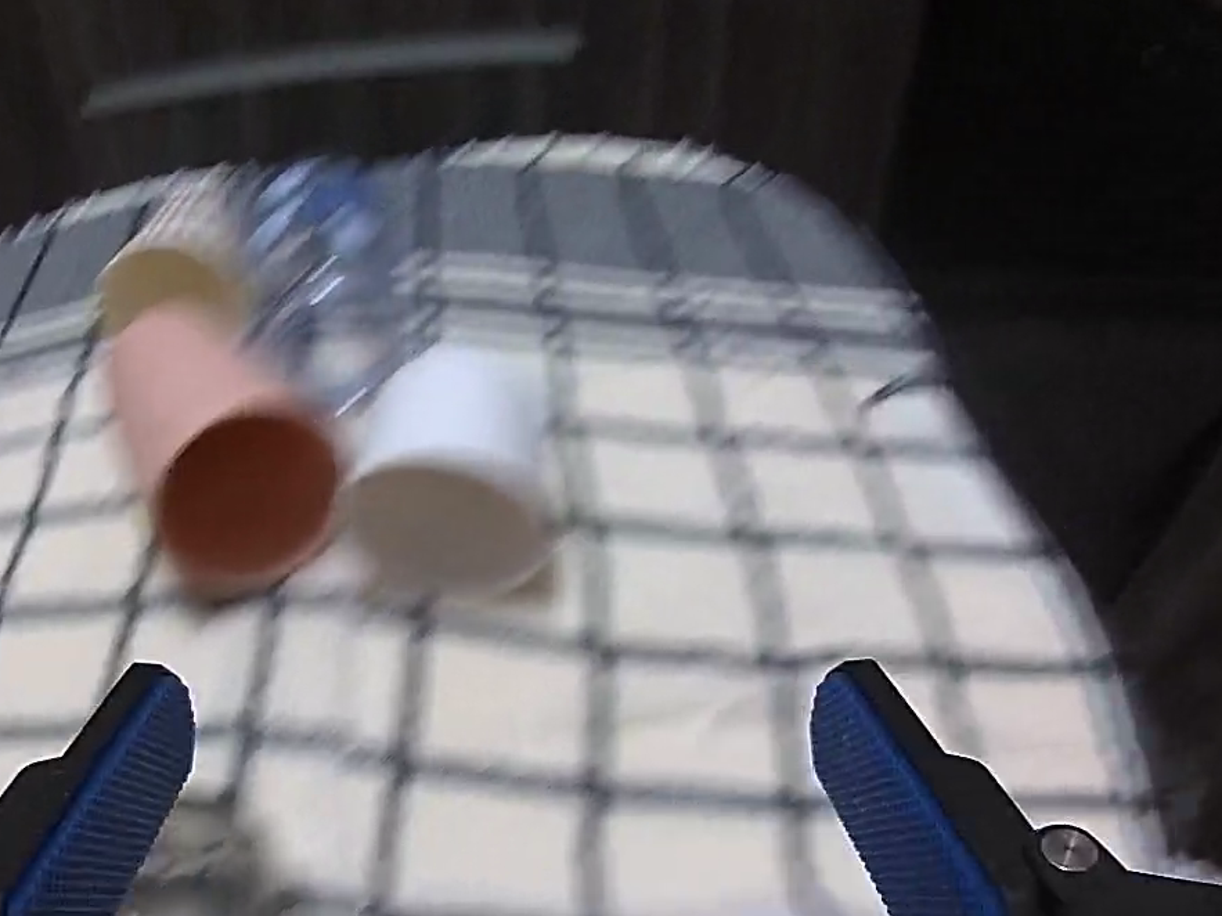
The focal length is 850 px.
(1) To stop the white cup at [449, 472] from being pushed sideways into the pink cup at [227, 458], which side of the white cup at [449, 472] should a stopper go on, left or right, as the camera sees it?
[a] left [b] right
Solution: a
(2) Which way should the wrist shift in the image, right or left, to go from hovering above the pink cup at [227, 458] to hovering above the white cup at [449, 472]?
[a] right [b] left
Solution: a
